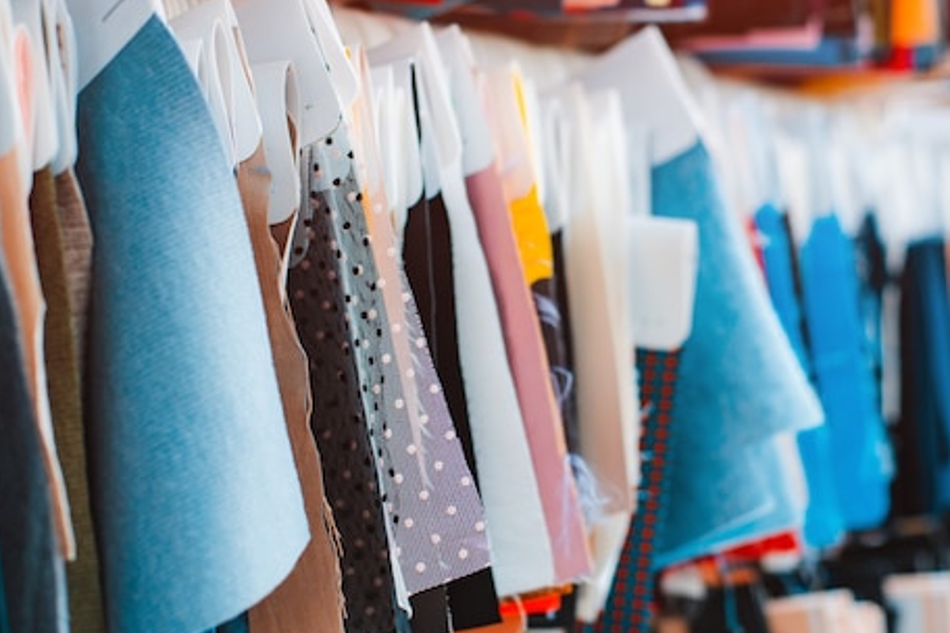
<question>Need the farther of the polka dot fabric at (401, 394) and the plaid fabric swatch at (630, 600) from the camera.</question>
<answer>The plaid fabric swatch</answer>
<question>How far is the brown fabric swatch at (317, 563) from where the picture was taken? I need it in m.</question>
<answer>Approx. 1.22 m</answer>
